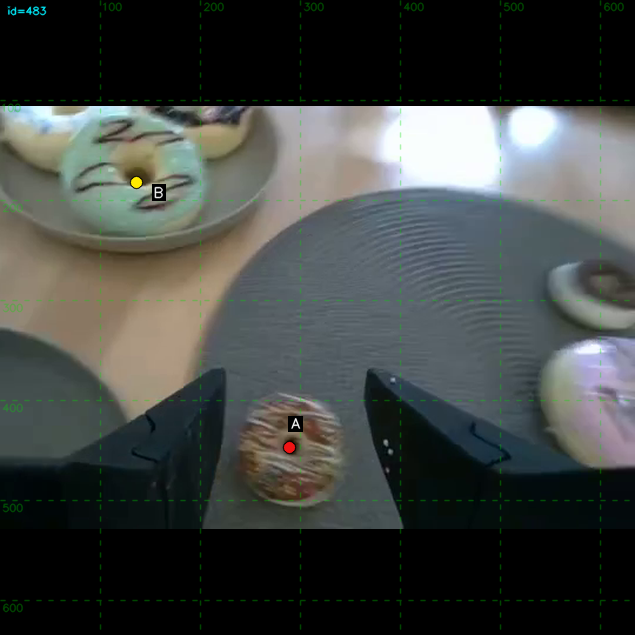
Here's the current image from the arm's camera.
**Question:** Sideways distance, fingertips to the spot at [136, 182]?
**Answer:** Left: 3.4 in.

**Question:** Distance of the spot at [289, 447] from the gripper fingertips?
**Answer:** 2.7 in.

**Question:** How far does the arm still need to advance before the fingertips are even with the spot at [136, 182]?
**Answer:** 5.7 in.

